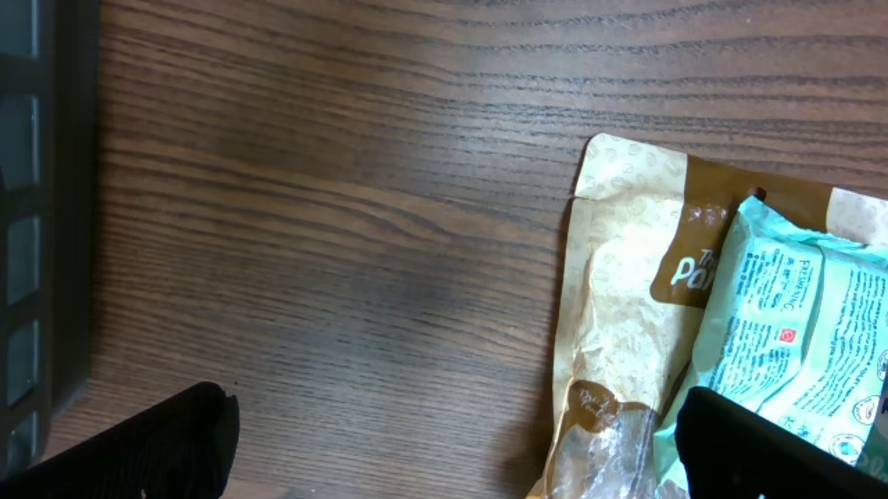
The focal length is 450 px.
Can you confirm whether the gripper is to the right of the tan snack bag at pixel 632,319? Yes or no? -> No
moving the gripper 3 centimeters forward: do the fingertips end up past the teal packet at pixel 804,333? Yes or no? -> No
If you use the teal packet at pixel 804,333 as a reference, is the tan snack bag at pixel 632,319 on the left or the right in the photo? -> left
